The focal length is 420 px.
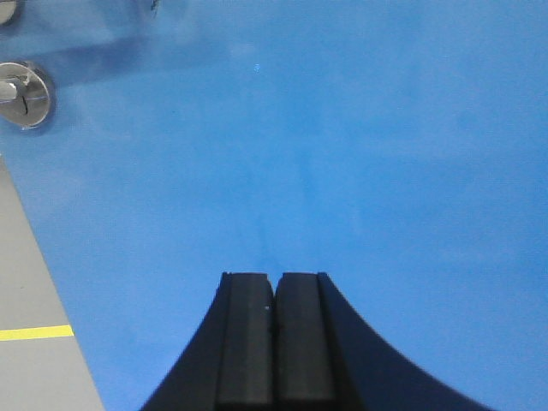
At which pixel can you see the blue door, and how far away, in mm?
(325, 154), 364 mm

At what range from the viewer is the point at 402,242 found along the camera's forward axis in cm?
40.1

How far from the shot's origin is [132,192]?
15.62 inches

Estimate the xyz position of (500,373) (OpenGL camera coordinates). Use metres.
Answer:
(0.251, -0.202, -0.470)

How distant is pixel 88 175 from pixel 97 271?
0.371 feet

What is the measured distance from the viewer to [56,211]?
41.3 centimetres

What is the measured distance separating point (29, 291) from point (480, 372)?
5.421 feet

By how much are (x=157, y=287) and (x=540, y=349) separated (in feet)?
1.349

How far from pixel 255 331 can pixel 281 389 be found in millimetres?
14

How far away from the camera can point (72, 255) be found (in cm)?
43.6

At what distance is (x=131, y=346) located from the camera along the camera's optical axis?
48.6cm

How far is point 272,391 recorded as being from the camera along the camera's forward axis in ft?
0.248

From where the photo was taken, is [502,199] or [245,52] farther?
[502,199]

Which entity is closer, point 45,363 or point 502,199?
point 502,199

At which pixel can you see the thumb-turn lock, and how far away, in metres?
[25, 95], 0.355 metres

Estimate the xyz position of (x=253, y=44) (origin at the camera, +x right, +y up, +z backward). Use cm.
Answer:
(-1.5, 11.3, -32.8)

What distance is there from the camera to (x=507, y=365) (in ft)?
1.523

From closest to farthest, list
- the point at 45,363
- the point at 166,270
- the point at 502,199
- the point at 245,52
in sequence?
1. the point at 245,52
2. the point at 502,199
3. the point at 166,270
4. the point at 45,363

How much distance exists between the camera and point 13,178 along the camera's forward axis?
0.397 m
